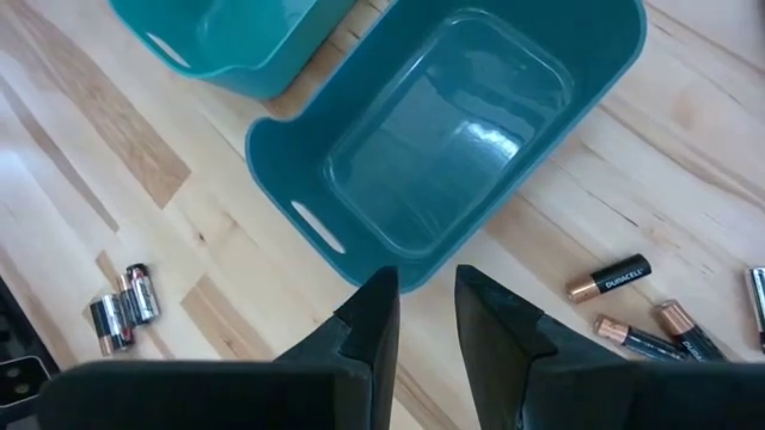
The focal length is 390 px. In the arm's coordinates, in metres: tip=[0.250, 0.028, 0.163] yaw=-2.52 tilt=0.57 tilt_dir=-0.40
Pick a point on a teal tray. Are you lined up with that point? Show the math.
Teal tray: at (471, 79)
Where the gripper would land: (479, 272)
Error right in the image: about -0.002 m
Error up in the image: about 0.138 m
Image right, in the arm's axes = (cos(yaw), sin(yaw)) = (cos(-2.52), sin(-2.52)) = (-0.813, -0.582)
Image up, in the arm's axes = (-sin(yaw), cos(yaw)) = (0.582, -0.813)
Move = error right * image right + error up * image up = -0.002 * (-0.813, -0.582) + 0.138 * (0.582, -0.813) = (0.082, -0.111) m
Target = tip + move = (0.250, 0.028) + (0.082, -0.111) = (0.332, -0.083) m
Length of the move = sqrt(0.082^2 + (-0.111)^2) = 0.138 m
Lined up (within 0.02 m)? 0.138 >= 0.02, so no
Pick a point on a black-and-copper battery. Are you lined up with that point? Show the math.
Black-and-copper battery: at (681, 327)
Where the gripper would land: (479, 272)
Error right in the image: about 0.115 m
Error up in the image: about -0.030 m
Image right, in the arm's axes = (cos(yaw), sin(yaw)) = (cos(-2.52), sin(-2.52)) = (-0.813, -0.582)
Image up, in the arm's axes = (-sin(yaw), cos(yaw)) = (0.582, -0.813)
Move = error right * image right + error up * image up = 0.115 * (-0.813, -0.582) + (-0.030) * (0.582, -0.813) = (-0.111, -0.043) m
Target = tip + move = (0.250, 0.028) + (-0.111, -0.043) = (0.139, -0.015) m
Length of the move = sqrt((-0.111)^2 + (-0.043)^2) = 0.119 m
Lined up (within 0.02 m)? 0.119 >= 0.02, so no
